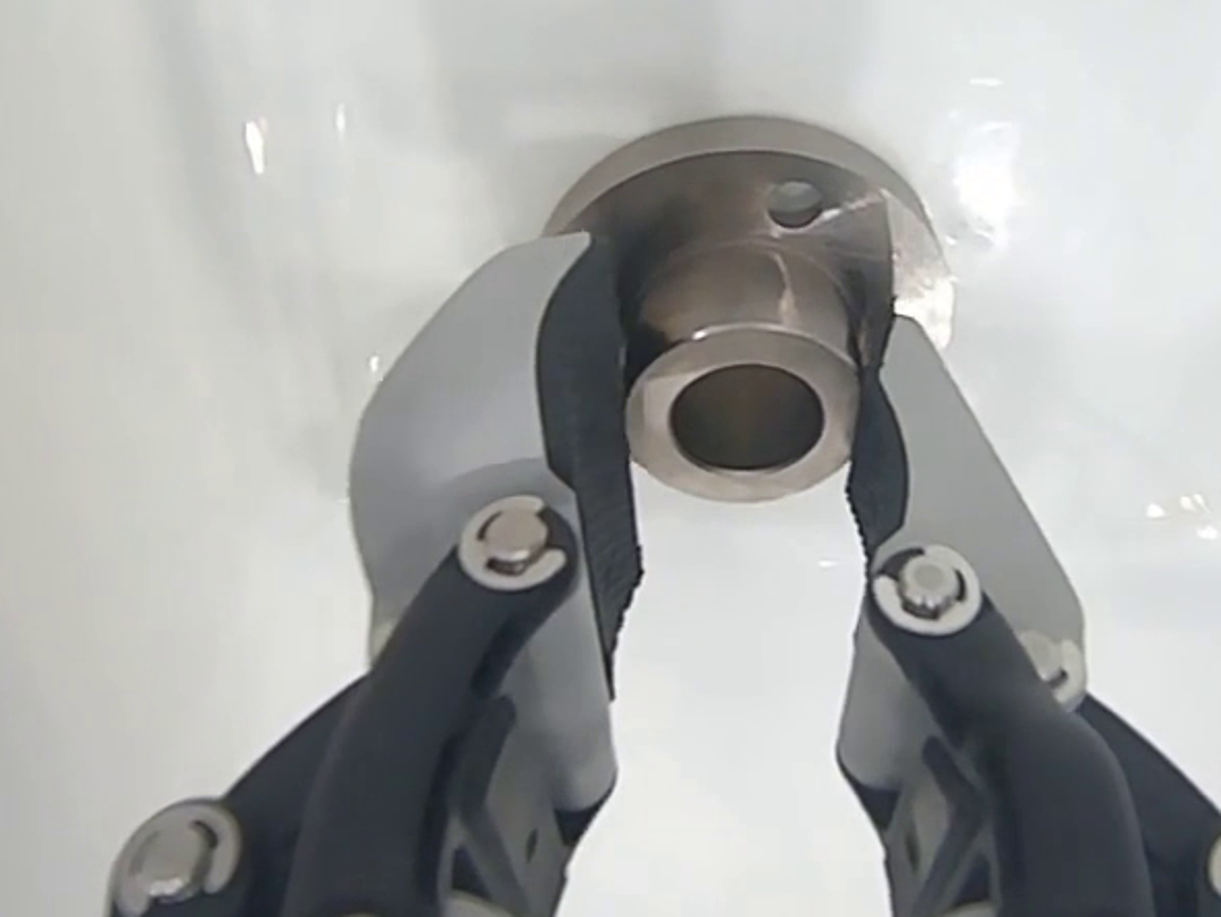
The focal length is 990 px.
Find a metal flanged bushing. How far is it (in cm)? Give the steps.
Position in the image: (770, 251)
Edges: (702, 124), (831, 473)
Apparent size = sqrt((831 - 702)^2 + (473 - 124)^2) = 372 px
Real size ≈ 4.3 cm
Distance from the camera = focal length * real size / apparent size = 990 * 4.3 / 372 = 11.4 cm
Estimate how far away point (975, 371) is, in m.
0.141
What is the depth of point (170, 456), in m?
0.147
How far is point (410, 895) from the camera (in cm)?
6.5
